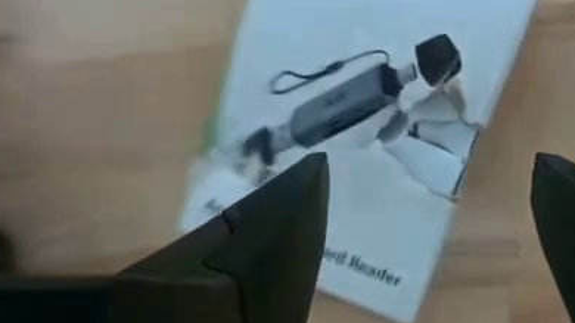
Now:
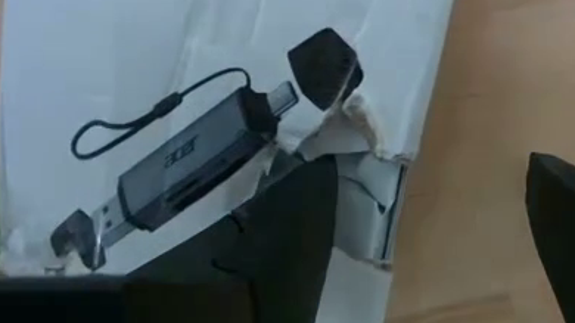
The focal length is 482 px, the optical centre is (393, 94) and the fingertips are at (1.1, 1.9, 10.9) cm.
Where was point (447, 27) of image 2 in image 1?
[519, 45]
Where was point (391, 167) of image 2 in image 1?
[471, 130]
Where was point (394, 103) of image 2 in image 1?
[479, 88]
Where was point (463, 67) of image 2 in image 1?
[528, 71]
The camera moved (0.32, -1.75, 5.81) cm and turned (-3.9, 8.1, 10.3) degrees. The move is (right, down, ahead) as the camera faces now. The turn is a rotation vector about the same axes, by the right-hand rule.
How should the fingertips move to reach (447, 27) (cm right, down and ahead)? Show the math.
In image 1: (519, 45)
Lens distortion: small
Without the rotation = (519, 45) rotated by (3.9, -8.1, -10.3) degrees = (436, -2)
Parallax in y = -2 - 27 = -29 px
Pixels from centre = -2 - 94 = -96 px
Depth = (focal length * move down - pixels from centre * move ahead) / parallax = (482 * (-1.75) - (-96) * 5.81) / (-29) = (-843.5 - (-557.76)) / (-29) = -285.74 / (-29) = 9.9 cm
Right of the camera = (x - centre x) * depth / focal length = (447 - 393) * 9.9 / 482 = 1.1 cm
Down from the camera = (y - centre y) * depth / focal length = (27 - 94) * 9.9 / 482 = -1.4 cm
Offset = (right, down, depth) - fingertips = (1.1, -1.4, 9.9) - (1.1, 1.9, 10.9) = (0.0, -3.3, -1.0) cm
Would the fingertips close on that exact spot? no
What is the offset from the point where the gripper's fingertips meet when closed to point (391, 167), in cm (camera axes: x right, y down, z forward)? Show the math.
In image 1: (471, 130)
Lens distortion: small
Without the rotation = (471, 130) rotated by (3.9, -8.1, -10.3) degrees = (405, 89)
Parallax in y = 89 - 167 = -78 px
Pixels from centre = 89 - 94 = -5 px
Depth = (focal length * move down - pixels from centre * move ahead) / parallax = (482 * (-1.75) - (-5) * 5.81) / (-78) = (-843.5 - (-29.05)) / (-78) = -814.45 / (-78) = 10.4 cm
Right of the camera = (x - centre x) * depth / focal length = (391 - 393) * 10.4 / 482 = 0.0 cm
Down from the camera = (y - centre y) * depth / focal length = (167 - 94) * 10.4 / 482 = 1.6 cm
Offset = (right, down, depth) - fingertips = (0.0, 1.6, 10.4) - (1.1, 1.9, 10.9) = (-1.1, -0.3, -0.5) cm
Would the fingertips close on that exact spot? yes
